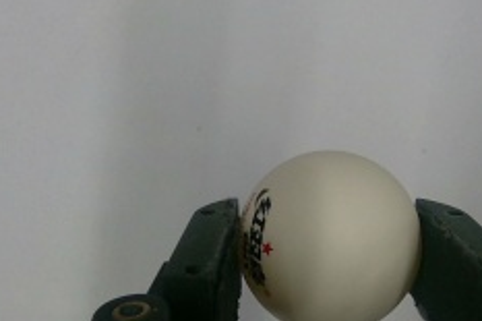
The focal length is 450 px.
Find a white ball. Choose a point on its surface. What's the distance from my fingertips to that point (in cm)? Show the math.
Where the fingertips would meet: at (328, 233), depth ≈ 11.2 cm
White ball: at (332, 239), depth ≈ 7.6 cm
Ahead = object depth − fingertip depth = 7.6 − 11.2 = -3.6 cm
Right of the fingertips ≈ -0.3 cm
Down from the fingertips ≈ -0.1 cm
Distance = √(ahead² + right² + down²) = √((-3.6)² + (-0.3)² + (-0.1)²) = 3.6 cm
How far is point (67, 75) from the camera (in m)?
0.27
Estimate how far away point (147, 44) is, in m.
0.26
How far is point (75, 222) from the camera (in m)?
0.28
